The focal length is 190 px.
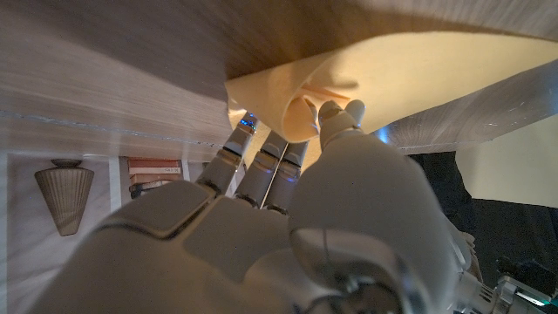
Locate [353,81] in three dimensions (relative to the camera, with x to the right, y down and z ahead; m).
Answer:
(0.051, -0.049, 0.127)

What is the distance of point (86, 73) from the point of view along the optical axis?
0.113 m

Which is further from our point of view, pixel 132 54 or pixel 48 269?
pixel 48 269

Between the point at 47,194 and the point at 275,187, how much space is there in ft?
1.560

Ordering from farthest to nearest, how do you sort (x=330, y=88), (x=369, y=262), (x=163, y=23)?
(x=330, y=88), (x=163, y=23), (x=369, y=262)

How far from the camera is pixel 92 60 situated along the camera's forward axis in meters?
0.103

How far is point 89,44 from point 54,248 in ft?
1.452

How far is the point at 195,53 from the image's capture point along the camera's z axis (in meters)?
0.105

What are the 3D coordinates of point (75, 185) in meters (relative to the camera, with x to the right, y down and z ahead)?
(-0.388, 0.042, 0.375)

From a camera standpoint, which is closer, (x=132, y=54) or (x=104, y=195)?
(x=132, y=54)

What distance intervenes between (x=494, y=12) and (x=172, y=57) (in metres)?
0.168

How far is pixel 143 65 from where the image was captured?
0.110m

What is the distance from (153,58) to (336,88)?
0.366ft

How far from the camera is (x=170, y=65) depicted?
0.369ft

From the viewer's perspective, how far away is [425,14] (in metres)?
0.093

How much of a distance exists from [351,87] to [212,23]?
3.70 inches

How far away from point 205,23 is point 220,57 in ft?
0.072

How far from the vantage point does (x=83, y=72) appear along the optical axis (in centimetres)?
11.2

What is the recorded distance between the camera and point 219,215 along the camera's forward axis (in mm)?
67

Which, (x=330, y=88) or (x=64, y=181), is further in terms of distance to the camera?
(x=64, y=181)

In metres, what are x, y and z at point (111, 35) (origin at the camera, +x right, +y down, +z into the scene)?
(-0.076, -0.054, 0.090)

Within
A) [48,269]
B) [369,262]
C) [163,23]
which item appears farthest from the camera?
[48,269]

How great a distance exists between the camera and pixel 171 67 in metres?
0.114
